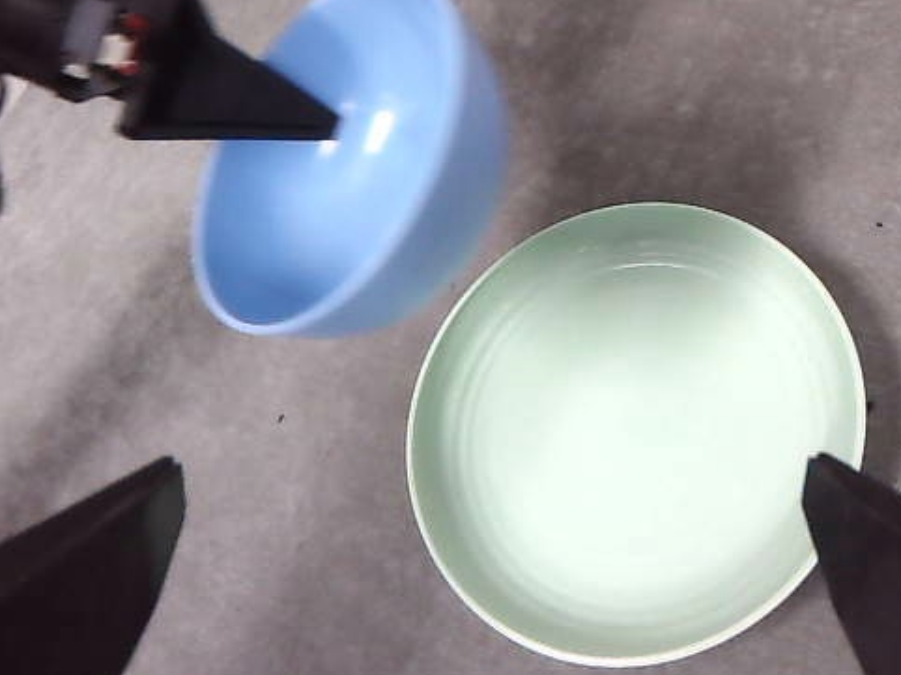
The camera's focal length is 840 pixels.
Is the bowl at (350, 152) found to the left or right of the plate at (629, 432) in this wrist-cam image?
Left

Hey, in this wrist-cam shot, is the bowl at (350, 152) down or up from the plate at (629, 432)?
Up

